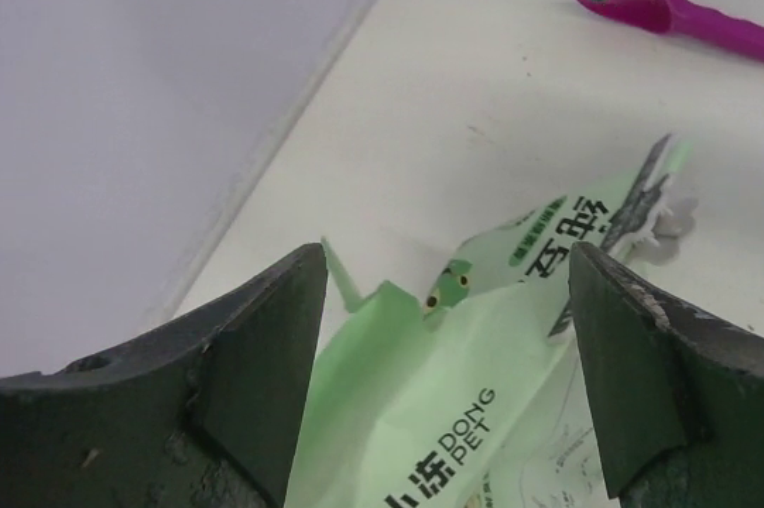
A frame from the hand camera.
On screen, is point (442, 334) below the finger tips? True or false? true
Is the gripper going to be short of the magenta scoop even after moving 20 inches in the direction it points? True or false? false
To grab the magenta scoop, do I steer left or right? right
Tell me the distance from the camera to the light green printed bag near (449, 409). 9.3 inches
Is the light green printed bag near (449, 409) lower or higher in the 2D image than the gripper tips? lower
